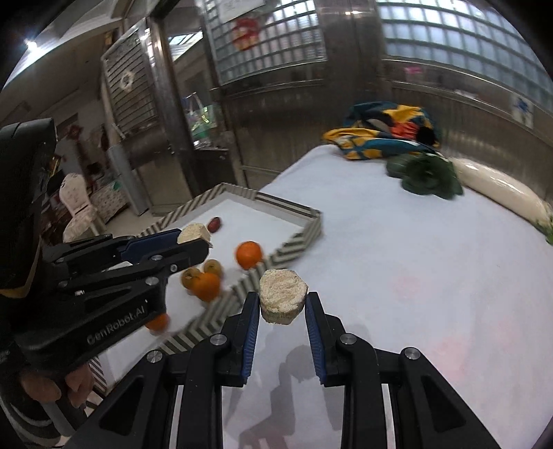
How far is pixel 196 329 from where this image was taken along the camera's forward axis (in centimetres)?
17.5

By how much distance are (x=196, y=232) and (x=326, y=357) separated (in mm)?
133

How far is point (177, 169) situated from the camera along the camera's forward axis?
67.77 inches

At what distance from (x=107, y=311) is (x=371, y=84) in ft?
2.51

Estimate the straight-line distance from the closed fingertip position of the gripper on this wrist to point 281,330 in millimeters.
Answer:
76

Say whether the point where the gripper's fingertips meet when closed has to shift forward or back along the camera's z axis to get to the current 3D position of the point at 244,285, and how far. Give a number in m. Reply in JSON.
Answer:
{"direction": "forward", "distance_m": 0.073}

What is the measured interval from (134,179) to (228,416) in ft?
9.00

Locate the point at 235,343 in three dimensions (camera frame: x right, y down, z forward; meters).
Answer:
(-0.017, 0.040, 0.079)

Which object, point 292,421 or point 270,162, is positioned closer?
point 292,421

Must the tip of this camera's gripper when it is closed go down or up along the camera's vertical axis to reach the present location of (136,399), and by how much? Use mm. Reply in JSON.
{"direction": "down", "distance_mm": 17}

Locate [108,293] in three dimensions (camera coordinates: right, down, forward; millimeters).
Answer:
(-76, 21, 71)

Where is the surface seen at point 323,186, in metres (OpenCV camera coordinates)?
(0.088, -0.114, 0.394)

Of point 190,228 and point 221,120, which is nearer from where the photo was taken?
point 190,228

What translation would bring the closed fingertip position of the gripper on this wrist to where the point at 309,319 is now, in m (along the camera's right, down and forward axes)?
(0.015, 0.001, -0.026)

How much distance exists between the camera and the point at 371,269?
227 millimetres

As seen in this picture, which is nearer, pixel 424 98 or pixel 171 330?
pixel 171 330

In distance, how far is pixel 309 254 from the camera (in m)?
0.26

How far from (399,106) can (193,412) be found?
0.71m

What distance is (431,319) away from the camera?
164 mm

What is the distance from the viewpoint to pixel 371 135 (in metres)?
0.45

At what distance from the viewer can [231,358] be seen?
0.235 feet

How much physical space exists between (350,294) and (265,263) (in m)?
0.09

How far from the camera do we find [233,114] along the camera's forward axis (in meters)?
0.97

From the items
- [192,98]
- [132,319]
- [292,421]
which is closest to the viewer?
[132,319]

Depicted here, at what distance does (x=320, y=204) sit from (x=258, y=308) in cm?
26.6

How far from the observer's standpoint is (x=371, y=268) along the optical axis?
22.9 cm

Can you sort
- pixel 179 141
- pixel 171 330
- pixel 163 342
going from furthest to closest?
pixel 179 141 > pixel 171 330 > pixel 163 342
